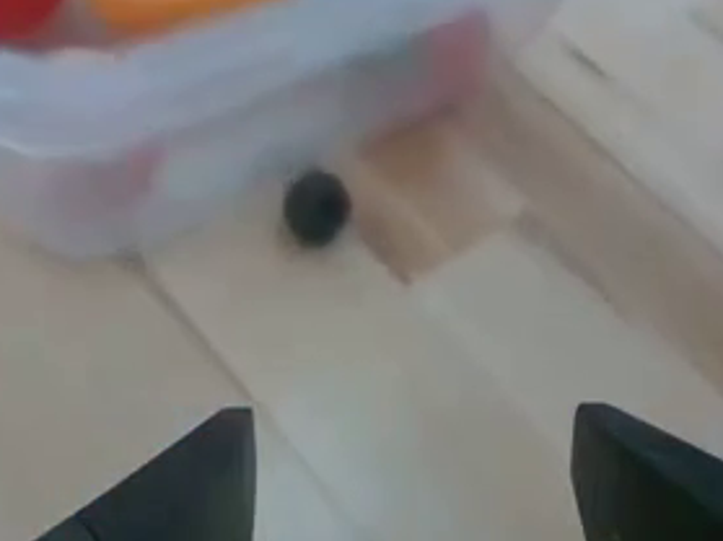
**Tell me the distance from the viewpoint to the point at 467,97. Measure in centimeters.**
22.8 cm

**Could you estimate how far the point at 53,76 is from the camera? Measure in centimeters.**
11.0 cm

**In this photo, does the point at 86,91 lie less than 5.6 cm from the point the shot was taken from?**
Nope

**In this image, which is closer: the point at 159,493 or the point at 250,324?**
The point at 159,493

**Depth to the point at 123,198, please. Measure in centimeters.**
17.0 cm

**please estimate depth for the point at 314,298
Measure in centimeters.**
18.1 cm

